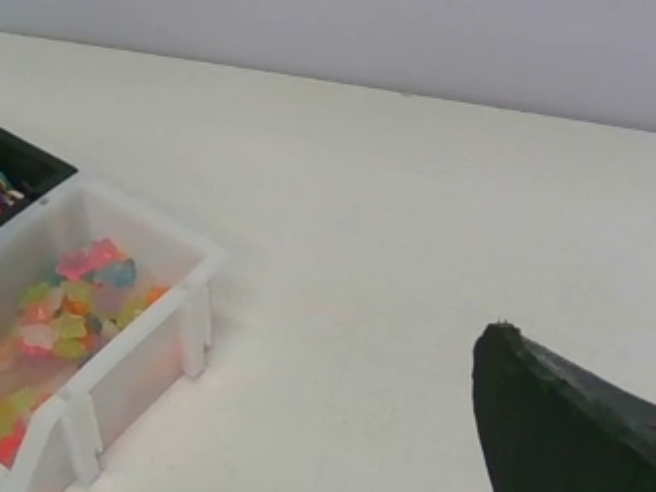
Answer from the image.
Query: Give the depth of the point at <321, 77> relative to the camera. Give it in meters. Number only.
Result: 0.733
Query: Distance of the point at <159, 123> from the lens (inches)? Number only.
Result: 27.0
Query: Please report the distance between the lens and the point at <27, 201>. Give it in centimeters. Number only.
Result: 49.8
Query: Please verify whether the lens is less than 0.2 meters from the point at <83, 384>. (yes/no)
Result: No.
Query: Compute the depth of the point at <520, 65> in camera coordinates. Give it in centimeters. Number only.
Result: 68.0
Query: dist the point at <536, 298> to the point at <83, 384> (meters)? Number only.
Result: 0.298
